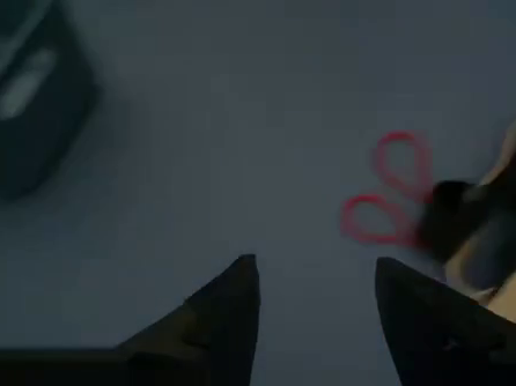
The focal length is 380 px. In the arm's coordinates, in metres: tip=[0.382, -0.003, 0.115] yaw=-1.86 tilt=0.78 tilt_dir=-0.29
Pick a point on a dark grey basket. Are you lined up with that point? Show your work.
Dark grey basket: at (5, 88)
Spot straight below the gripper: (305, 329)
Offset right in the image: about -0.153 m
Offset up in the image: about 0.106 m
Image right, in the arm's axes = (cos(yaw), sin(yaw)) = (cos(-1.86), sin(-1.86)) = (-0.285, -0.958)
Image up, in the arm's axes = (-sin(yaw), cos(yaw)) = (0.958, -0.285)
Move = offset right * image right + offset up * image up = -0.153 * (-0.285, -0.958) + 0.106 * (0.958, -0.285) = (0.145, 0.116) m
Target = tip + move = (0.382, -0.003) + (0.145, 0.116) = (0.527, 0.113) m
Distance to move = sqrt(0.145^2 + 0.116^2) = 0.186 m
Lined up (within 0.02 m)? 0.186 >= 0.02, so no
